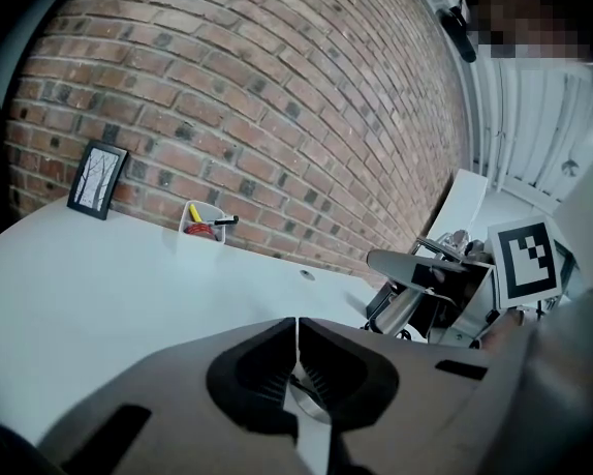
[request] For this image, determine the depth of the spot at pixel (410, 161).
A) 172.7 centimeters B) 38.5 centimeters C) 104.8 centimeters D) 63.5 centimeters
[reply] D) 63.5 centimeters
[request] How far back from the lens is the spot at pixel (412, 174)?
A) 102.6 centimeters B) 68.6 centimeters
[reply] B) 68.6 centimeters
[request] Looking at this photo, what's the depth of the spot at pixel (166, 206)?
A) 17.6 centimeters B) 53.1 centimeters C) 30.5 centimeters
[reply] C) 30.5 centimeters
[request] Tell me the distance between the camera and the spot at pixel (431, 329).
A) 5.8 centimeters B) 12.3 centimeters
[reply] B) 12.3 centimeters
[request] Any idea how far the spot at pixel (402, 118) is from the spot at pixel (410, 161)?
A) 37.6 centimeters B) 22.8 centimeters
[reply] B) 22.8 centimeters
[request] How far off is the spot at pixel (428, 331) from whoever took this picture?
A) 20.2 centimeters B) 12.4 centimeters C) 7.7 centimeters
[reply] B) 12.4 centimeters
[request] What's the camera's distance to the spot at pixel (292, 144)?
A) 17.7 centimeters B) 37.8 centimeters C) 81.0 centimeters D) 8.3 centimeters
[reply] B) 37.8 centimeters
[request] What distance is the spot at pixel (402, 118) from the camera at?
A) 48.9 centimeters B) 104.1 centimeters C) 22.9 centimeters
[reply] A) 48.9 centimeters
